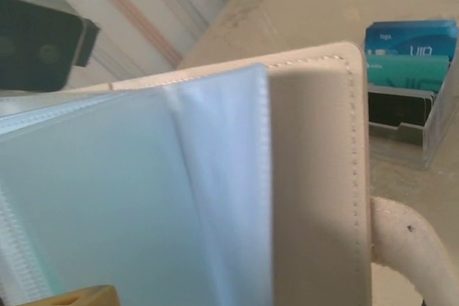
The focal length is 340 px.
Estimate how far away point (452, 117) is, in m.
0.34
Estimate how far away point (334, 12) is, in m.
0.53
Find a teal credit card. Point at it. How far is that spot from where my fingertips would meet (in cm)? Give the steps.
Where the fingertips would meet: pixel (271, 301), depth ≈ 9.4 cm
Teal credit card: pixel (422, 72), depth ≈ 31.3 cm
Forward = object depth − fingertip depth = 31.3 − 9.4 = 21.9 cm
Right of the fingertips ≈ 14.4 cm
Down from the fingertips ≈ -13.6 cm
Distance = √(forward² + right² + down²) = √(21.9² + 14.4² + (-13.6)²) = 29.5 cm
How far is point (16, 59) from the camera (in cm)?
14.7
